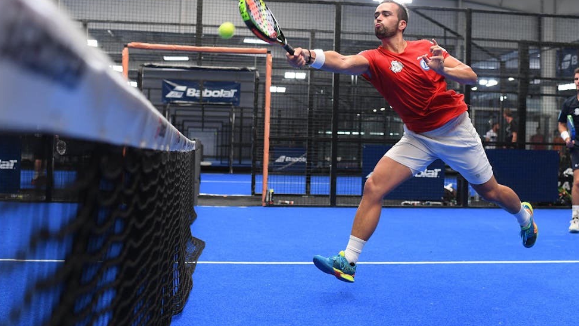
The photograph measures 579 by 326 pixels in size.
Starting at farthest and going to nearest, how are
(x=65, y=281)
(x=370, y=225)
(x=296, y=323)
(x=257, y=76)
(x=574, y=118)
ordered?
(x=257, y=76), (x=574, y=118), (x=370, y=225), (x=296, y=323), (x=65, y=281)

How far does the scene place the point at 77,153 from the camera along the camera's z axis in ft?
4.63

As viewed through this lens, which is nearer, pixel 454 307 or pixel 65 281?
pixel 65 281

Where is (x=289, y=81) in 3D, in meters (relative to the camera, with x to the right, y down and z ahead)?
(-0.01, -2.38, 15.96)

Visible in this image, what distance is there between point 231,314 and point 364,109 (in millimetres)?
7786

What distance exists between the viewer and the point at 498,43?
20392 millimetres

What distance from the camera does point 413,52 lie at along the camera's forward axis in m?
3.87

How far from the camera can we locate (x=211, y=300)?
3089 mm

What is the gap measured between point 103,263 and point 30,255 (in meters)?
0.38

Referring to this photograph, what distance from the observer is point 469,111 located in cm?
998

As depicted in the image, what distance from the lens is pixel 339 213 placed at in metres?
8.01

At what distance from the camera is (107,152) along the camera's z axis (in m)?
1.30

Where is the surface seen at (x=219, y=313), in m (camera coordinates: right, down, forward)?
(-0.37, 0.79, 2.86)

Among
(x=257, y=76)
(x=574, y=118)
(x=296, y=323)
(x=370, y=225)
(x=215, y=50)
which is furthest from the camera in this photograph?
(x=257, y=76)

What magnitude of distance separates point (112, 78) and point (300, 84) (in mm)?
9589

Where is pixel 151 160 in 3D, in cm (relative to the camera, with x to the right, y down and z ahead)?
(-46, -1, 181)

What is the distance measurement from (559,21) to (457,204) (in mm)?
14817

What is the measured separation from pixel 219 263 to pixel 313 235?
69.1 inches

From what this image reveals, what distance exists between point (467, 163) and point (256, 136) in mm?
5892

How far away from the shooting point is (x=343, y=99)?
32.9 ft

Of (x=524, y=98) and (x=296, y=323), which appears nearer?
(x=296, y=323)

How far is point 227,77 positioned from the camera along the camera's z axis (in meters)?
17.9

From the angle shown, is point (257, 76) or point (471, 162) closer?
point (471, 162)
